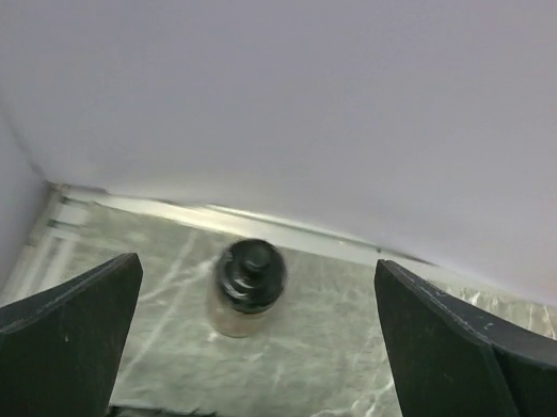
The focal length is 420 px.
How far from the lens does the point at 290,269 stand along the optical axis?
17.86 inches

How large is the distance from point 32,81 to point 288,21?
8.39 inches

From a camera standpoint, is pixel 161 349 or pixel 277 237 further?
pixel 277 237

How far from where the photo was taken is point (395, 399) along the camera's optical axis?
0.408 metres

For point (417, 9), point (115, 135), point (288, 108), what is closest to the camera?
point (417, 9)

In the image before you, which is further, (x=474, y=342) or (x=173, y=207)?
(x=173, y=207)

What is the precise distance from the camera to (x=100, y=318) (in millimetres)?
115

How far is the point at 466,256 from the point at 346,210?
0.511 ft

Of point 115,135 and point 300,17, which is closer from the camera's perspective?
point 300,17

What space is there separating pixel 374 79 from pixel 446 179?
0.129 meters

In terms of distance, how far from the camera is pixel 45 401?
3.43 inches

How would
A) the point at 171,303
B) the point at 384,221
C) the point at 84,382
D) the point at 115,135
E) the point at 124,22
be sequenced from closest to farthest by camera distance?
the point at 84,382, the point at 124,22, the point at 115,135, the point at 171,303, the point at 384,221

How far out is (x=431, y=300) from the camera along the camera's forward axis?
101mm

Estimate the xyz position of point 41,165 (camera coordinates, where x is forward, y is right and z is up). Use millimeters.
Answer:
(429, -247, 44)

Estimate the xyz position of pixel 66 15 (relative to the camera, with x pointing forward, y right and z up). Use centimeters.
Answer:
(27.4, -14.0, 12.7)

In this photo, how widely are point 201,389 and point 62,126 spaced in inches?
10.67

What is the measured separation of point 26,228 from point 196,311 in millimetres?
201

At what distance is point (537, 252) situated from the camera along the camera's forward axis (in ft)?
1.421

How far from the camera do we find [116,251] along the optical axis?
1.399 feet

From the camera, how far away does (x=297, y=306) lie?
43.5 cm

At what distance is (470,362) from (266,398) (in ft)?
1.138

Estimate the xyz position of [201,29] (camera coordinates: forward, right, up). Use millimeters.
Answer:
(270, -50, 115)

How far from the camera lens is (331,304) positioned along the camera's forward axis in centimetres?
44.4
